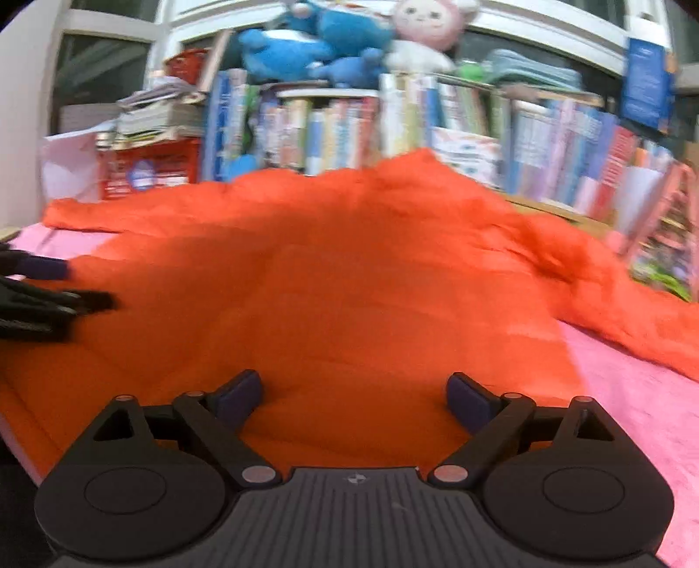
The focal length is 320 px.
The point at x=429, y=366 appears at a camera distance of 16 cm.
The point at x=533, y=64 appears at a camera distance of 45 cm.
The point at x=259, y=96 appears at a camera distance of 54 cm.
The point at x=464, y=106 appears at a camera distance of 52 cm.
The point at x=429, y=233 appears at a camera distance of 31 cm.
